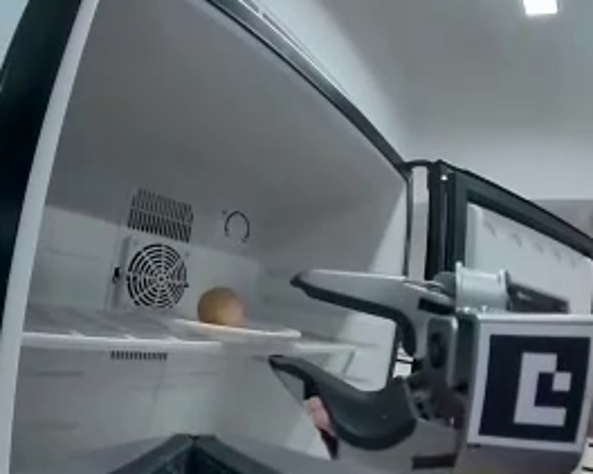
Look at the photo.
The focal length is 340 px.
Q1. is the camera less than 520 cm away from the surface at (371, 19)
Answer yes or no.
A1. Yes.

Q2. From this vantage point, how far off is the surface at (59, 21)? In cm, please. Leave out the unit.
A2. 10.6

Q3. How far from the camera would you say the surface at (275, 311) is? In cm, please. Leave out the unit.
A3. 46.7

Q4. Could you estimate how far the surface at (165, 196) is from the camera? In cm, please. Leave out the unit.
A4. 37.6

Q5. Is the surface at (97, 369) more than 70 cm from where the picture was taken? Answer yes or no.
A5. No.

